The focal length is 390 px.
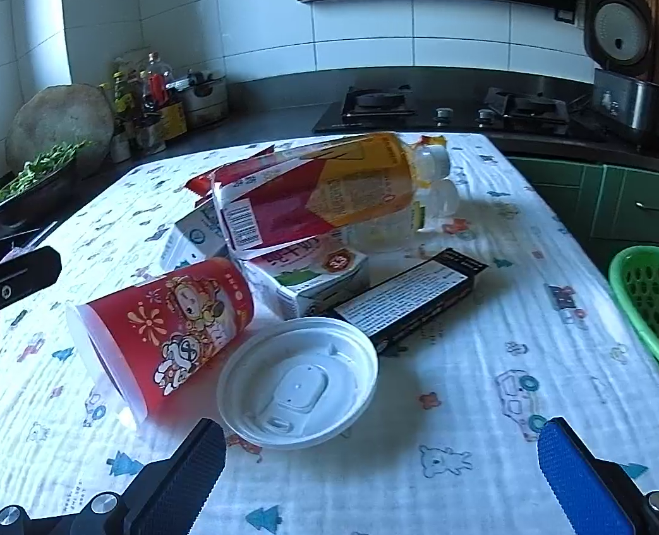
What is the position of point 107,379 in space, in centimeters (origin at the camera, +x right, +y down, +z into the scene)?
(-16.4, 7.5, 24.0)

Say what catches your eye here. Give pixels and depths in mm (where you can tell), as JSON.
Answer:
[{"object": "gas hob", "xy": [443, 111], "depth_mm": 874}, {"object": "black box", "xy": [417, 297], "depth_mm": 263}, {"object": "white lid", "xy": [299, 383], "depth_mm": 222}, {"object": "tabletop", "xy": [443, 515], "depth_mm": 150}, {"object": "rice cooker", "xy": [632, 73]}]

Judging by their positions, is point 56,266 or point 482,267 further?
point 482,267

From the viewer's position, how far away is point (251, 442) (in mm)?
183

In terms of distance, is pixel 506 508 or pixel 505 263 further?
pixel 505 263

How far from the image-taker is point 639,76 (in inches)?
33.17

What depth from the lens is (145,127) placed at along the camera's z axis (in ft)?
3.20

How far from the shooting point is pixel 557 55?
1039 mm

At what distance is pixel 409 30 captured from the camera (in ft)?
3.61

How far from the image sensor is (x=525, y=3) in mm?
966

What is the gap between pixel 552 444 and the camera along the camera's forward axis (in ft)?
0.29

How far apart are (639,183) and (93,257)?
1.14 metres

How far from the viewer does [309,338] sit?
0.823 feet

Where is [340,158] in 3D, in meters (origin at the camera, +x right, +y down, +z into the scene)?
(0.007, -0.077, 0.265)

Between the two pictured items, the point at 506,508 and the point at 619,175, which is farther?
the point at 619,175

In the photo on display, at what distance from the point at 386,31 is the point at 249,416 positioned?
1.28m

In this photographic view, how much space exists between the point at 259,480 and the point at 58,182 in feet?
2.83
